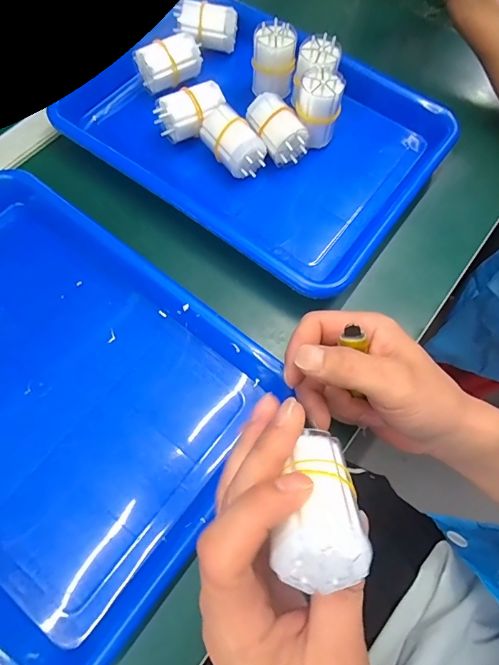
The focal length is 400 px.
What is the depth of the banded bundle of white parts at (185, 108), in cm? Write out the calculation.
Edge pixels: (154, 124), (223, 94)
Actual size ≈ 7.0 cm
Size in the image = √((223 - 154)² + (124 - 94)²) = 75 px
Depth = focal length · actual size / size in the image = 400 · 7.0 / 75 = 37.3 cm
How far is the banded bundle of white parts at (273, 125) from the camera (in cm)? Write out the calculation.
Edge pixels: (257, 96), (299, 159)
Actual size ≈ 7.2 cm
Size in the image = √((299 - 257)² + (159 - 96)²) = 76 px
Depth = focal length · actual size / size in the image = 400 · 7.2 / 76 = 37.9 cm
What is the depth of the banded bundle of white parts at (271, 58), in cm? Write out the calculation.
Edge pixels: (276, 18), (270, 92)
Actual size ≈ 7.3 cm
Size in the image = √((276 - 270)² + (92 - 18)²) = 74 px
Depth = focal length · actual size / size in the image = 400 · 7.3 / 74 = 39.5 cm
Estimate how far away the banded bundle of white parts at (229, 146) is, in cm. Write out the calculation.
Edge pixels: (206, 114), (255, 175)
Actual size ≈ 7.3 cm
Size in the image = √((255 - 206)² + (175 - 114)²) = 78 px
Depth = focal length · actual size / size in the image = 400 · 7.3 / 78 = 37.4 cm
